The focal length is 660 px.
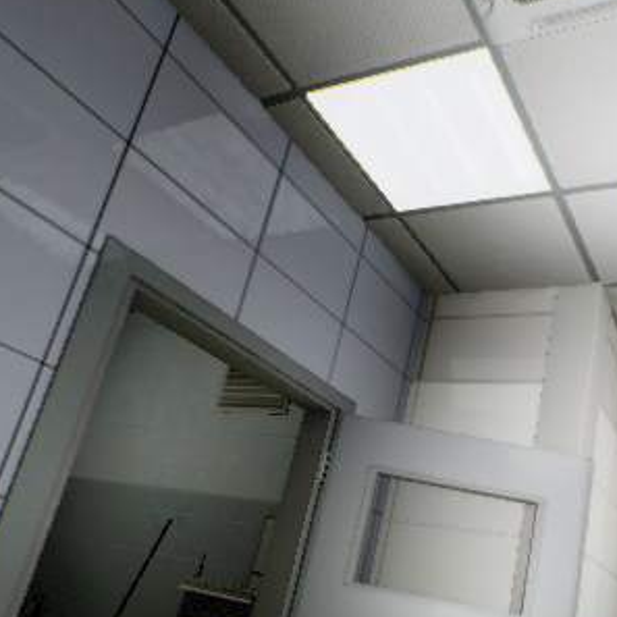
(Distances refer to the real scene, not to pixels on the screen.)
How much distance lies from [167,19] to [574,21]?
5.63ft

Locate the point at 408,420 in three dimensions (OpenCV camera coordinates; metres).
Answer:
(0.71, 0.80, 4.56)

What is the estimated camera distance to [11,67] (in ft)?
8.64

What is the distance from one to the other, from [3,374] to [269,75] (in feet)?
6.07

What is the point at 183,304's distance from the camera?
3091mm

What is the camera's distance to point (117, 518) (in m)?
5.74

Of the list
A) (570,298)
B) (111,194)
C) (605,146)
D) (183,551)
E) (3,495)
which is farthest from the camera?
(183,551)

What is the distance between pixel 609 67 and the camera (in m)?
2.75

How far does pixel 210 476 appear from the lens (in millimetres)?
5337

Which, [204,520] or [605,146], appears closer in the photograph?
[605,146]

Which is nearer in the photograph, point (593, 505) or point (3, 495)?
point (3, 495)

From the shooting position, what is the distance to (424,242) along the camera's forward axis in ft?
14.2

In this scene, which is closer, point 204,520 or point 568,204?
point 568,204

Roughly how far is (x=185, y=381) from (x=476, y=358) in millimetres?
2741

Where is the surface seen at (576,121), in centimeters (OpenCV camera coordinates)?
(124, -84, 306)

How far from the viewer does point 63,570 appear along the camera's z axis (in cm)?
582

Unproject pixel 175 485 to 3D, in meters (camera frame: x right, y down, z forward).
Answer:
(-1.06, 1.48, 5.52)

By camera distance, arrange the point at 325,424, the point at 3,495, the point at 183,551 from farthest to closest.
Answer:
the point at 183,551 > the point at 325,424 > the point at 3,495

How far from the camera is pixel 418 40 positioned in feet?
9.70

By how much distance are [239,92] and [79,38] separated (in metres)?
0.85

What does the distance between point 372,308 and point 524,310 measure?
1.06 metres

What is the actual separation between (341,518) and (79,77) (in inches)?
93.6

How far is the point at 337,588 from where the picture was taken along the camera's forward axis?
3413mm
